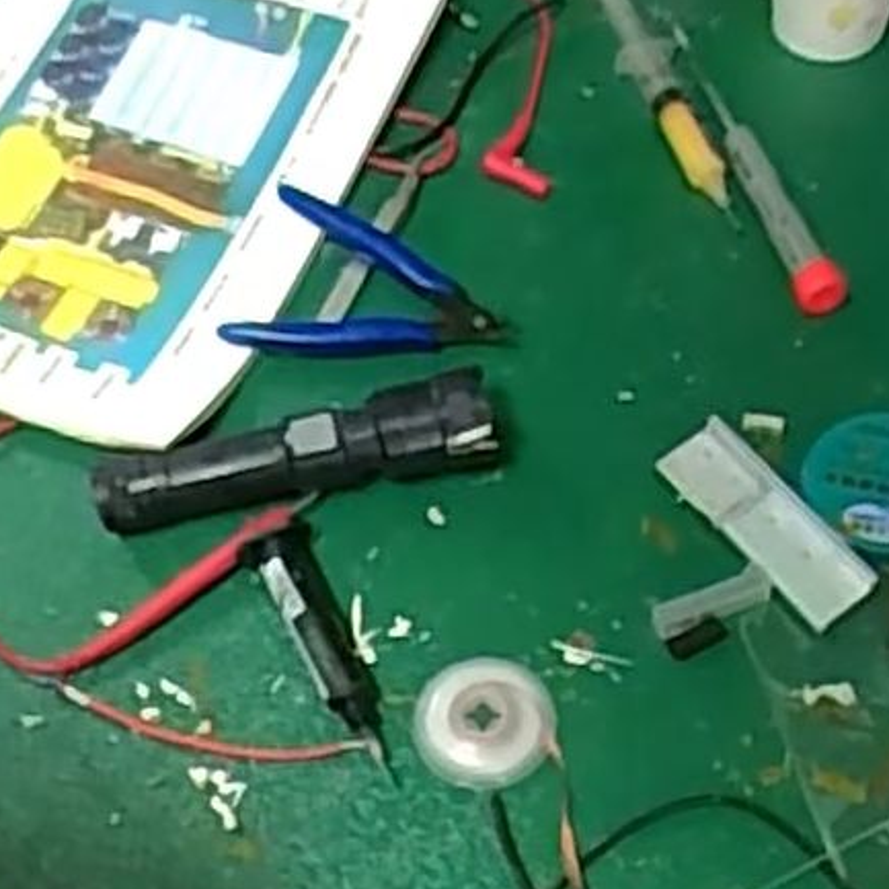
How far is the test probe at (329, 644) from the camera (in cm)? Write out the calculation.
Edge pixels: (270, 532), (390, 768)
True size parallel to the image plane ≈ 10.2 cm
Size in the image = sqrt((390 - 270)^2 + (768 - 532)^2) = 265 px
Focal length ≈ 1550 px
Depth = focal length * true size / size in the image = 1550 * 10.2 / 265 = 59.7 cm
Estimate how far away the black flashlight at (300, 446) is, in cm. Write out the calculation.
Edge pixels: (93, 493), (502, 415)
True size parallel to the image plane ≈ 16.8 cm
Size in the image = sqrt((502 - 93)^2 + (493 - 415)^2) = 416 px
Depth = focal length * true size / size in the image = 1550 * 16.8 / 416 = 62.6 cm
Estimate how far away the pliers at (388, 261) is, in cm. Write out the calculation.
Edge pixels: (220, 330), (504, 334)
True size parallel to the image plane ≈ 12.3 cm
Size in the image = sqrt((504 - 220)^2 + (334 - 330)^2) = 284 px
Depth = focal length * true size / size in the image = 1550 * 12.3 / 284 = 67.1 cm
